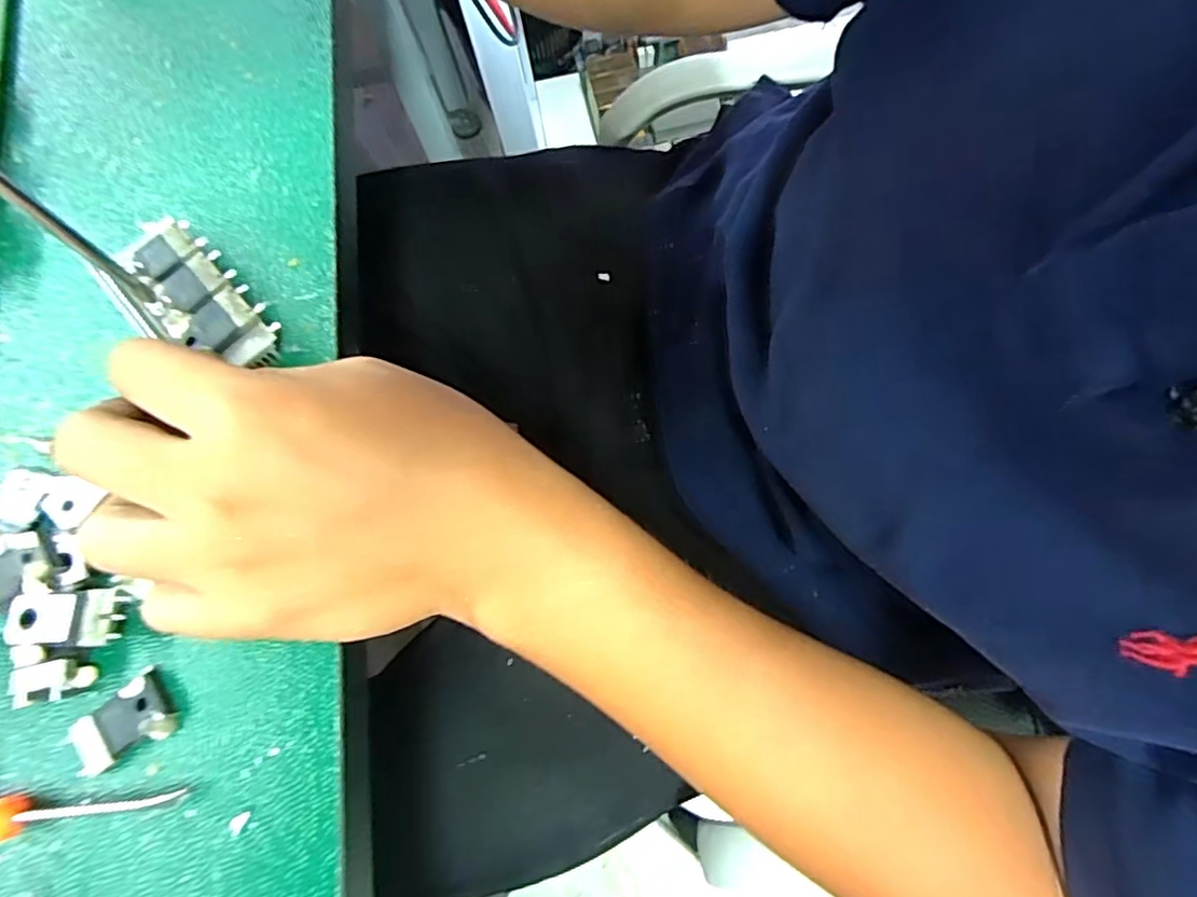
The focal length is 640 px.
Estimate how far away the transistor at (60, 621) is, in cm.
19.2
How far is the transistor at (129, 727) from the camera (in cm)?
19.2
